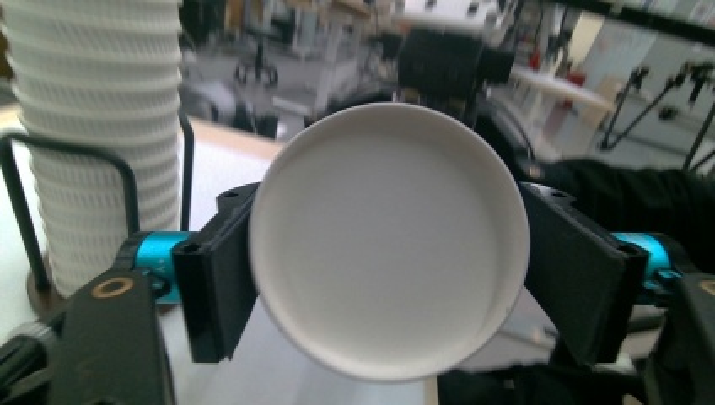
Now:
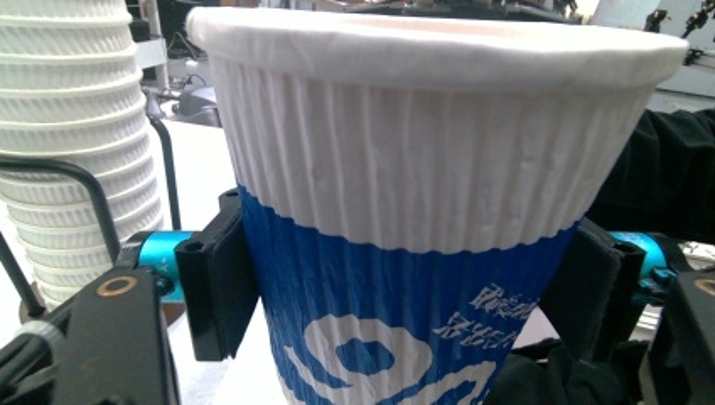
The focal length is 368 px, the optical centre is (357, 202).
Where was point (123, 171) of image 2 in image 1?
[153, 164]
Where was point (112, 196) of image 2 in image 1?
[140, 186]
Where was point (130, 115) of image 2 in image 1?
[166, 115]
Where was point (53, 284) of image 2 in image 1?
[67, 260]
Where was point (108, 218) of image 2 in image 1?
[135, 206]
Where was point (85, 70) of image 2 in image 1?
[138, 70]
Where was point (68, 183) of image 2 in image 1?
[103, 169]
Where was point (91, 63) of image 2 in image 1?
[145, 65]
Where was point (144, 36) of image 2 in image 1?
hidden
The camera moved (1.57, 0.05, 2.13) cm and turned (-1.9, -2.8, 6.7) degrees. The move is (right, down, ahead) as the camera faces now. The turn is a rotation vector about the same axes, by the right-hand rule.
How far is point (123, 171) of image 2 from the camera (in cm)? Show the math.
In image 1: (153, 164)
Lens distortion: small
With the camera's turn undone = (153, 164) rotated by (1.9, 2.8, -6.7) degrees = (172, 175)
Parallax in x = 172 - 123 = 49 px
Pixels from centre = 172 - 357 = -185 px
Depth = (focal length × move right - pixels from centre × move ahead) / parallax = (368 × 1.57 - (-185) × 2.13) / 49 = (577.76 - (-394.05)) / 49 = 971.81 / 49 = 19.8 cm
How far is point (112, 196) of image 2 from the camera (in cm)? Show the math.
In image 1: (140, 186)
Lens distortion: small
With the camera's turn undone = (140, 186) rotated by (1.9, 2.8, -6.7) degrees = (162, 198)
Parallax in x = 162 - 112 = 50 px
Pixels from centre = 162 - 357 = -195 px
Depth = (focal length × move right - pixels from centre × move ahead) / parallax = (368 × 1.57 - (-195) × 2.13) / 50 = (577.76 - (-415.35)) / 50 = 993.11 / 50 = 19.9 cm
